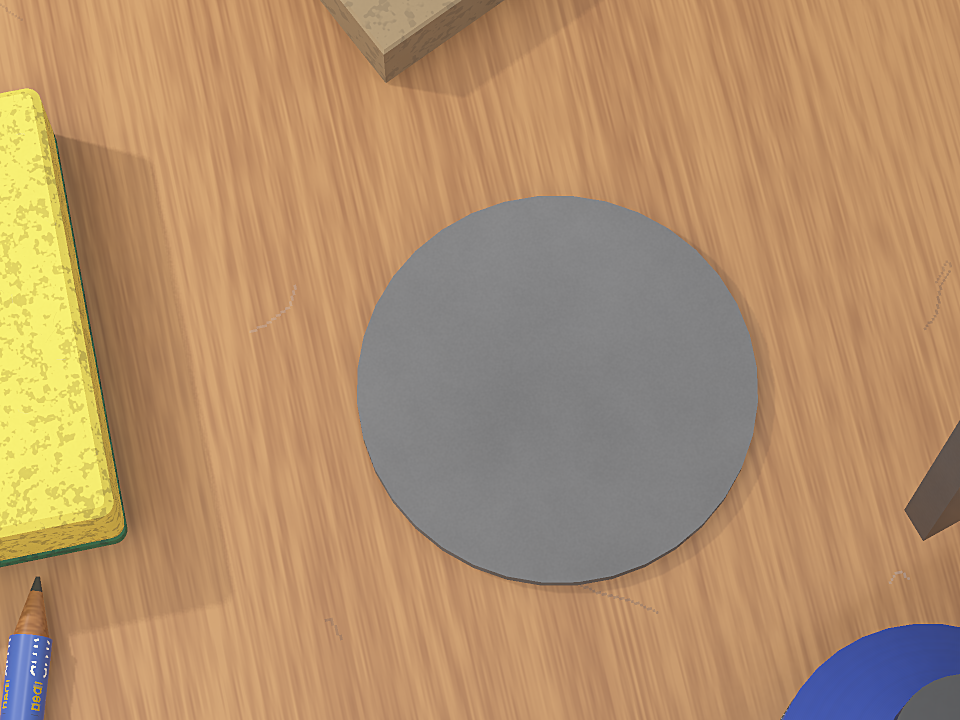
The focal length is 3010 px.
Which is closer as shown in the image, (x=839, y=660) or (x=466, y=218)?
(x=839, y=660)

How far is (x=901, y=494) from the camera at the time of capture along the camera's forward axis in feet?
2.481

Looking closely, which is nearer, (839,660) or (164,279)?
(839,660)

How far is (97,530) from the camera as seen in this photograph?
734mm

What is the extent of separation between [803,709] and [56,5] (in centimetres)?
29.3

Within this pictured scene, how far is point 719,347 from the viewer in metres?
0.762

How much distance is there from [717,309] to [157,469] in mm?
148

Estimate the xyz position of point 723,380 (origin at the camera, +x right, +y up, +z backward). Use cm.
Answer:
(6.2, -0.5, -76.0)

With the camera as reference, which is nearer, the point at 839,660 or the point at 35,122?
the point at 839,660

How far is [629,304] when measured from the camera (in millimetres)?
765

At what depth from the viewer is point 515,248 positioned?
76.9 cm

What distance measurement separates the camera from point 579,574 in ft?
2.449

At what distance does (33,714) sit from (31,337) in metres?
0.092

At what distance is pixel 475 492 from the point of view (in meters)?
0.752

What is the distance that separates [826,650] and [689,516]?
0.047 m

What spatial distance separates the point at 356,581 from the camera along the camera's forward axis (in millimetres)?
750

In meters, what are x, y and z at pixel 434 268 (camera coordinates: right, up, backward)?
(-0.012, 0.023, -0.768)

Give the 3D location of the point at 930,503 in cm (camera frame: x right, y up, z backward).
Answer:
(9.5, -3.0, -63.4)

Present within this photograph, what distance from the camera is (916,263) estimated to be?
0.773 metres

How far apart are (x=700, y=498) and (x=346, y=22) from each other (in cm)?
15.4

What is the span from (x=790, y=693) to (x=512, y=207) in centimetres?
14.3
